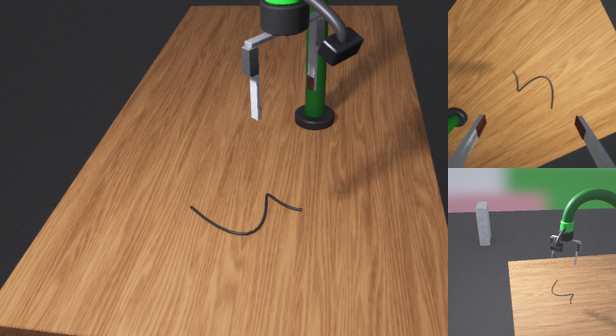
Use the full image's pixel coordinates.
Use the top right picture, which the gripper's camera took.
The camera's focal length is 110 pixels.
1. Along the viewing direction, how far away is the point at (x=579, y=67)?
36.4 centimeters
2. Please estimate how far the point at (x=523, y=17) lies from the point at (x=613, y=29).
25.6 centimeters
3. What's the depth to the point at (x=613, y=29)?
32.1 centimeters
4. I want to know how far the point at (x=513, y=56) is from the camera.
35.1 centimeters
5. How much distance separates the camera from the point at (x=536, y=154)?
53.8 centimeters
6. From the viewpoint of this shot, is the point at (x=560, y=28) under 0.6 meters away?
Yes
